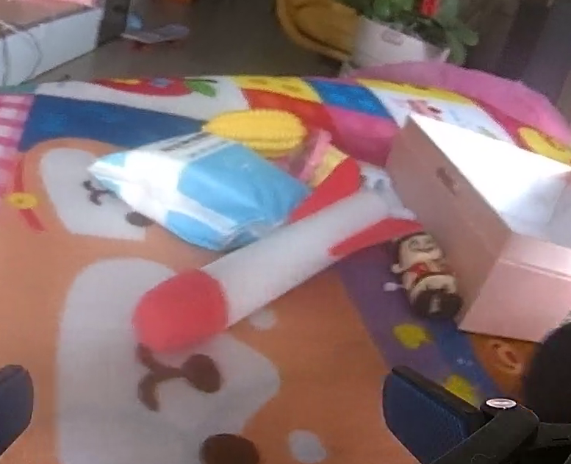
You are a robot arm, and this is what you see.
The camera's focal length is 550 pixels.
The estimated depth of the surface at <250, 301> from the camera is 24.6 centimetres.
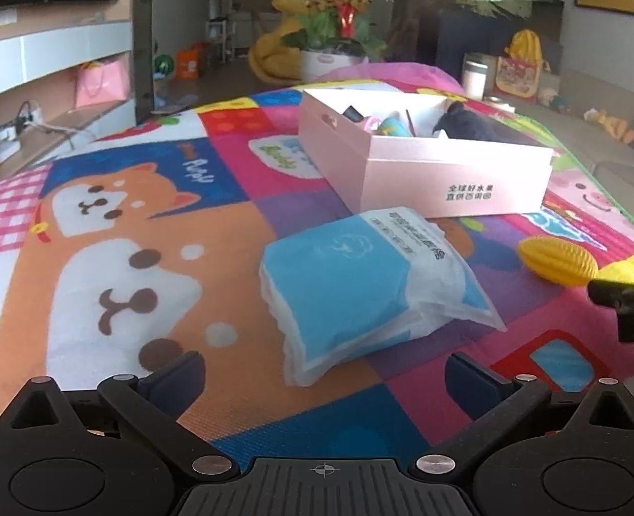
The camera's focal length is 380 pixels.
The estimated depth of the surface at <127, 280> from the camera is 21.5 centimetres.
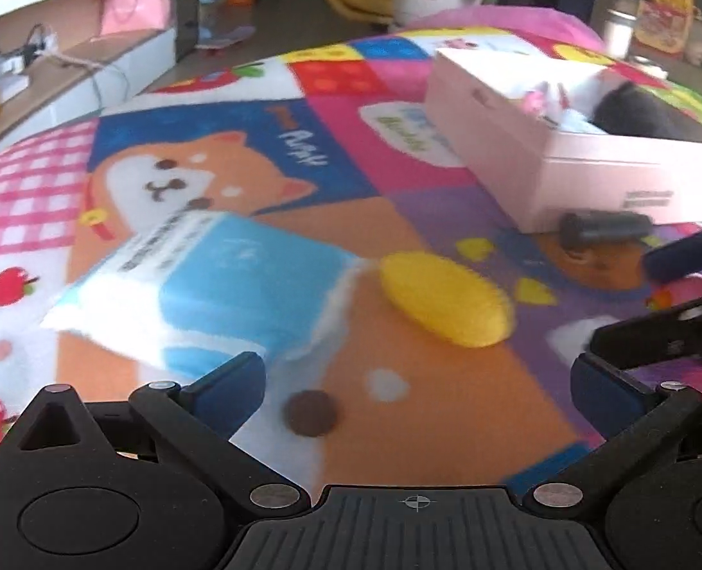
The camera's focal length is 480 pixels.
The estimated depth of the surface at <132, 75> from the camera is 171.4 centimetres.
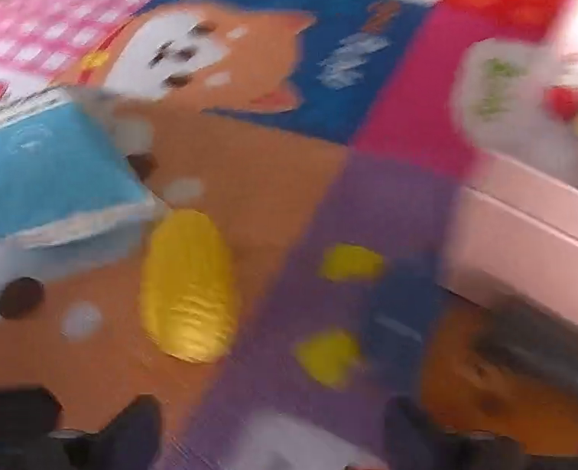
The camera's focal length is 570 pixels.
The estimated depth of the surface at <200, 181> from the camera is 26.4 centimetres.
